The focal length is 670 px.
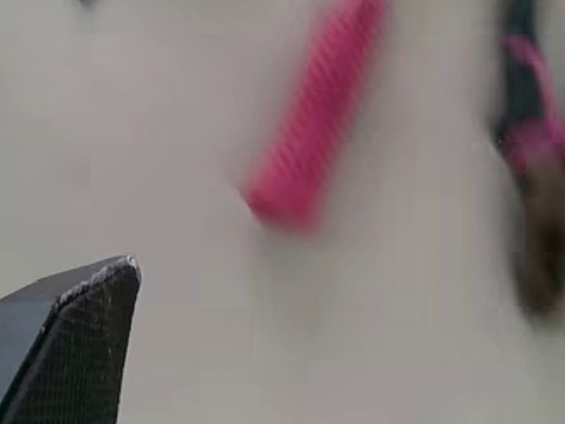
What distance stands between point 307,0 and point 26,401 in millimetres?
210

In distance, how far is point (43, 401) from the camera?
67mm

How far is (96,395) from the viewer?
0.083m

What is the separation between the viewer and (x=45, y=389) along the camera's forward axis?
67 millimetres

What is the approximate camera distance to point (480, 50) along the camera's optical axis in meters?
0.244

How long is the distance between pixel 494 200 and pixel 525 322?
0.043 m

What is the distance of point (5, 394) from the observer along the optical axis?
2.47 inches

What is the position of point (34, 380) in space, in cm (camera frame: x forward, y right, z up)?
(6.5, -2.4, -1.6)

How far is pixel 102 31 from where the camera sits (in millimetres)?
238

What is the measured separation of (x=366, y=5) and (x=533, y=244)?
0.102 metres

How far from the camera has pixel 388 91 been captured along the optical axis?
0.774 feet

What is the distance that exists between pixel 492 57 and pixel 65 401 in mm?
213

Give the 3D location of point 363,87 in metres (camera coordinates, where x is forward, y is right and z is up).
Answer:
(0.235, 0.028, 0.043)

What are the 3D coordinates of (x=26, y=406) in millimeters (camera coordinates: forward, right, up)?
(64, -24, -18)

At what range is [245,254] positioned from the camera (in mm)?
212

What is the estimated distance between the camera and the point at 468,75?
24.0 cm

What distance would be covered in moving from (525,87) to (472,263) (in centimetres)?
6.4
